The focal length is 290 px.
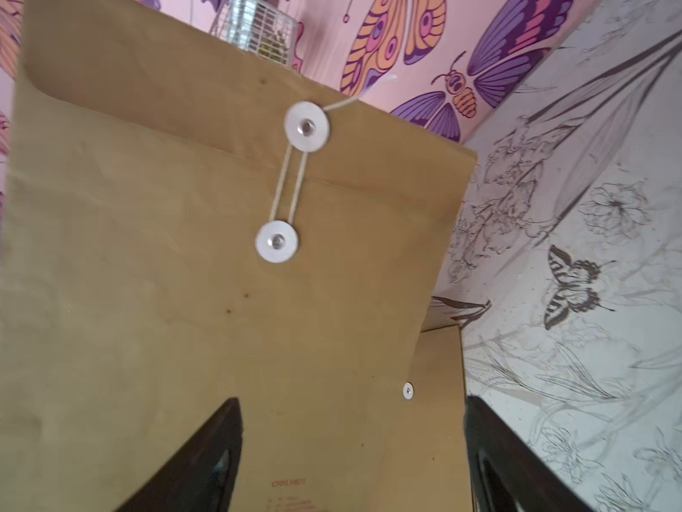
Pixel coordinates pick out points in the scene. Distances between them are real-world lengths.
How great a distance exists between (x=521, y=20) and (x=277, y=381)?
52.2 cm

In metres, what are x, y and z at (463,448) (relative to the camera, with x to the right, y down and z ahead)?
(0.161, 0.236, 0.377)

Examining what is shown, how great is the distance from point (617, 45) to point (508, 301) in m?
0.30

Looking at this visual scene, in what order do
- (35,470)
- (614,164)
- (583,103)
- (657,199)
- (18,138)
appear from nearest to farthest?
(18,138) < (35,470) < (657,199) < (614,164) < (583,103)

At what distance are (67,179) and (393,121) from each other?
0.522 ft

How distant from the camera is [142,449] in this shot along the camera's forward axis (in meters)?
0.17

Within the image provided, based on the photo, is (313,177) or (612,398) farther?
(612,398)

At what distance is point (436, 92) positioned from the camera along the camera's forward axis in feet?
1.55

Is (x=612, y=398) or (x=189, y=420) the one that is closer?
(x=189, y=420)

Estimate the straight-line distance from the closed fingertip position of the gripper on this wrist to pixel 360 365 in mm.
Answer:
86

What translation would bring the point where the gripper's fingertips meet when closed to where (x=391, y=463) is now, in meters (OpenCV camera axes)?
(0.083, 0.283, 0.401)

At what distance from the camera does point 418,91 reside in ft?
1.55

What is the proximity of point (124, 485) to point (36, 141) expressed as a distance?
17.4 cm

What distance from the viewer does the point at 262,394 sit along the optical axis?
0.594 feet

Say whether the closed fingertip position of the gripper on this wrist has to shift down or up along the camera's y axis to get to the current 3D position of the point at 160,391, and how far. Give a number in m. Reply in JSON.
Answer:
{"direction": "down", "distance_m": 0.021}

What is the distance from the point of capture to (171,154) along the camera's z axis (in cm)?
14.3

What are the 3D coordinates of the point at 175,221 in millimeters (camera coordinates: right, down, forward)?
(-85, -17, 150)

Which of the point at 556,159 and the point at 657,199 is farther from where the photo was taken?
the point at 556,159

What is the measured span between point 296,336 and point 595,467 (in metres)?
0.30

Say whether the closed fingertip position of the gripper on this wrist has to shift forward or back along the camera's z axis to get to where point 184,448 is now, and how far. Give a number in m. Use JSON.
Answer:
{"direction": "back", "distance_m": 0.020}

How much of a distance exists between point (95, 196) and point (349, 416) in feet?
0.59

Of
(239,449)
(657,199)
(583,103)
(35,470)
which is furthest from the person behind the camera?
(583,103)

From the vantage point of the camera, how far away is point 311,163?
0.511 feet

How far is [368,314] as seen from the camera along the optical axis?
17.6 cm

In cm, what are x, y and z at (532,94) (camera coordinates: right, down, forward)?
(27.7, -21.7, 40.2)

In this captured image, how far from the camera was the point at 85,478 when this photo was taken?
165mm

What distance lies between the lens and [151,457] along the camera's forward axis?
17.0 centimetres
